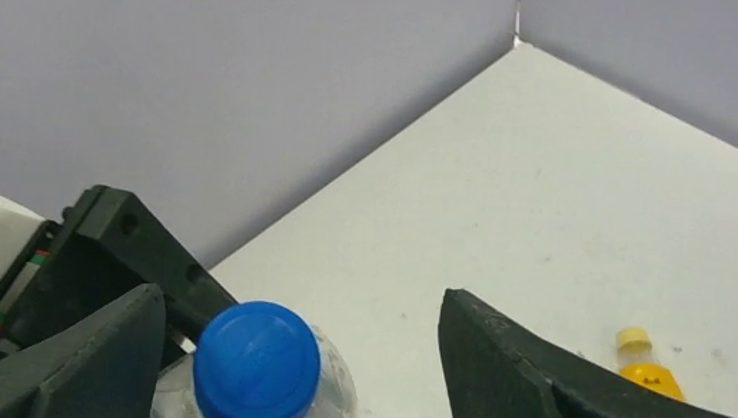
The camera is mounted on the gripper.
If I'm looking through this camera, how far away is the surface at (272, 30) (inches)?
26in.
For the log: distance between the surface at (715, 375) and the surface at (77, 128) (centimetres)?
67cm.
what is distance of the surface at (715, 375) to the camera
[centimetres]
64cm.
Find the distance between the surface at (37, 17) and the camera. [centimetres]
50cm.
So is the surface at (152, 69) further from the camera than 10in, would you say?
Yep.
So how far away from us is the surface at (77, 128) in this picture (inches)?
23in.
